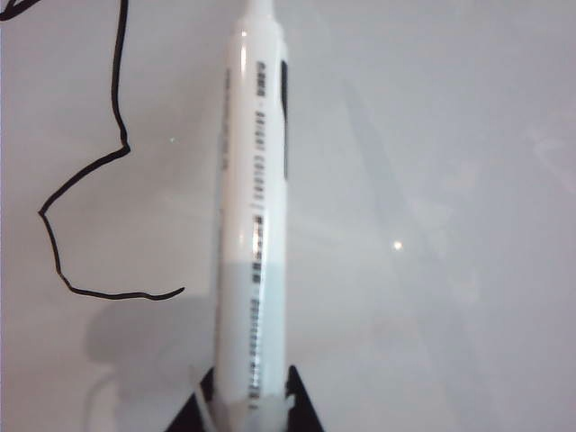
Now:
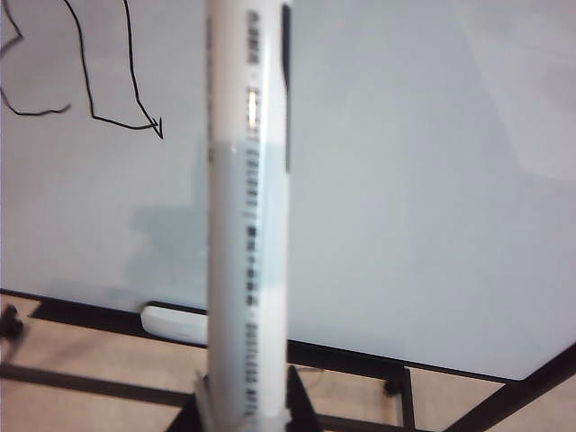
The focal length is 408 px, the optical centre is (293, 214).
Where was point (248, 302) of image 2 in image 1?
moved
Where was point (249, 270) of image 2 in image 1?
moved
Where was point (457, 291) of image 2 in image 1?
out of view
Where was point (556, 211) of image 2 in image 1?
out of view
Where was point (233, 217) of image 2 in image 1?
moved
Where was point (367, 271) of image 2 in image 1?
out of view
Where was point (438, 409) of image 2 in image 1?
out of view
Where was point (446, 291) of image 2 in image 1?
out of view
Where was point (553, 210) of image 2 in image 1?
out of view
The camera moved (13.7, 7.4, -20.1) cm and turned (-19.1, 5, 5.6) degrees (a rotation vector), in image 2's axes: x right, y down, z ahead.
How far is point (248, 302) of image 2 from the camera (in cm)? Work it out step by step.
Same point in image 1: it moved, so can't triangulate
Estimated depth ≈ 7.3 cm
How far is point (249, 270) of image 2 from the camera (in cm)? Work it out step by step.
Same point in image 1: it moved, so can't triangulate
Estimated depth ≈ 7.2 cm
